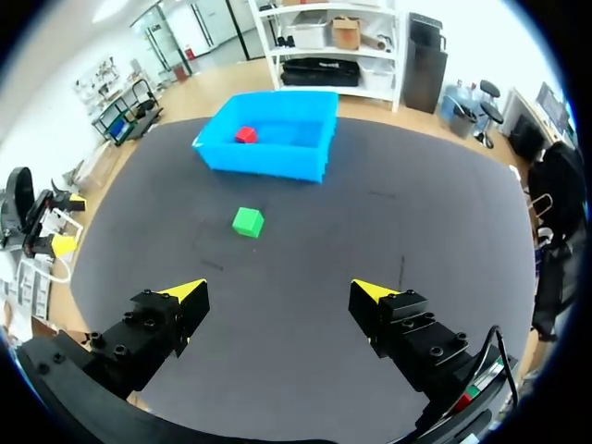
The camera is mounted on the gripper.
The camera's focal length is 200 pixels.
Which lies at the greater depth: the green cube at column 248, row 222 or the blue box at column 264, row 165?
the blue box

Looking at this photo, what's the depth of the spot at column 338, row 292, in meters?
0.218 m

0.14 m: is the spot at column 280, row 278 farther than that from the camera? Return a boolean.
true

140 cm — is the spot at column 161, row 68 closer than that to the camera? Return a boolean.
false

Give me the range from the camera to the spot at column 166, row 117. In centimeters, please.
209.5 cm

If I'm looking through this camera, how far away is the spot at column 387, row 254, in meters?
0.226 m

